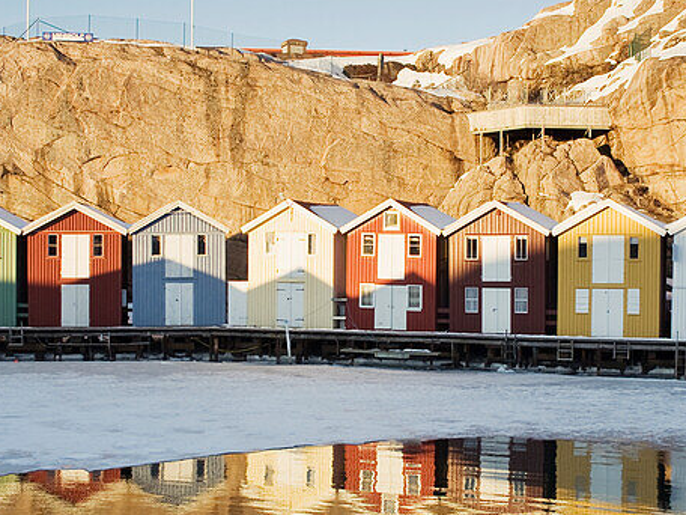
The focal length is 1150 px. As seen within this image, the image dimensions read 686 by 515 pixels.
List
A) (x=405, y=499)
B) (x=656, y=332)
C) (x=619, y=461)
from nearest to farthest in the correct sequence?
(x=405, y=499)
(x=619, y=461)
(x=656, y=332)

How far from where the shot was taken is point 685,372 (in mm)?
45778

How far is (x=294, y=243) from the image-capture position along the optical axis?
54.0 m

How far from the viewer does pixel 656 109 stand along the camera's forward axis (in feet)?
231

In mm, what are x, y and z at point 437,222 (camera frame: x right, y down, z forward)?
(4300, -1619, 52747)

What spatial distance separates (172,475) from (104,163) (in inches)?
2169

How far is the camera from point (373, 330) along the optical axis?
52.3 metres

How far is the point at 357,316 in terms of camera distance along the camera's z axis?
5304 centimetres

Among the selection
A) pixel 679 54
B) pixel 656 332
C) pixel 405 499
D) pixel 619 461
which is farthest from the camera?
pixel 679 54

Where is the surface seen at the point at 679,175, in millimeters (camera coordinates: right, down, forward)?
(20228, -4935, 69285)

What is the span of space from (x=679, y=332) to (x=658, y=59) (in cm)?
2869

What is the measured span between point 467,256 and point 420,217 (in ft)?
9.01

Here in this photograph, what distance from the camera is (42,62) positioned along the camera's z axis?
79.7 metres

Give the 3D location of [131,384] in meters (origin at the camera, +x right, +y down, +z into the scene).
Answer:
(-7.44, 4.47, 40.70)

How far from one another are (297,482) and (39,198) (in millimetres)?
55943

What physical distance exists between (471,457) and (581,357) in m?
21.9

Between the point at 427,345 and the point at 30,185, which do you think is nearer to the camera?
the point at 427,345

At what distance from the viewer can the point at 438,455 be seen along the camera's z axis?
27.9 metres

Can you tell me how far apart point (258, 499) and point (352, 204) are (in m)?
56.9

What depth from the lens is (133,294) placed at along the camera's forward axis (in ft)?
177

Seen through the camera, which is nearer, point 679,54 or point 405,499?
point 405,499

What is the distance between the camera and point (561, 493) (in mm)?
23697
